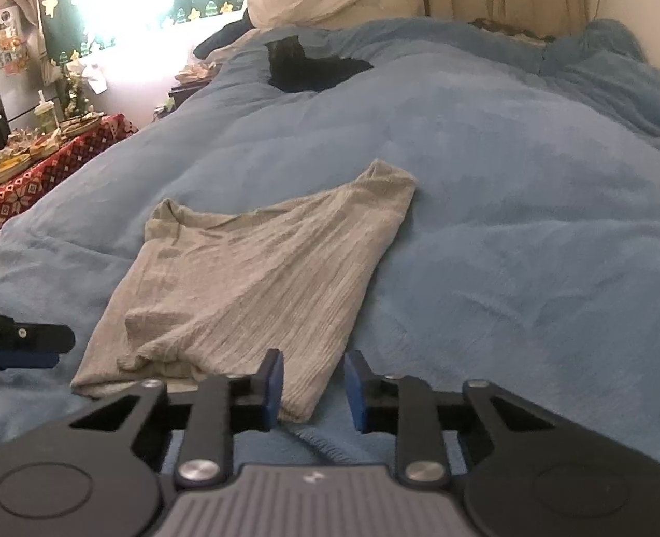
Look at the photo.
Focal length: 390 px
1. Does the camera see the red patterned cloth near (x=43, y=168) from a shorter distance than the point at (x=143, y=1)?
yes
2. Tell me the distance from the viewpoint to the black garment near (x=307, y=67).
It's about 116.6 centimetres away.
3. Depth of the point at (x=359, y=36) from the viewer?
Around 138.9 centimetres.
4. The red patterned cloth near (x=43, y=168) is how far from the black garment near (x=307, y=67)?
It's about 116.6 centimetres.
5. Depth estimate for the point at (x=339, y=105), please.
Depth: 74.6 centimetres.
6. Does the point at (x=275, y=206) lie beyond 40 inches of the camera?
no
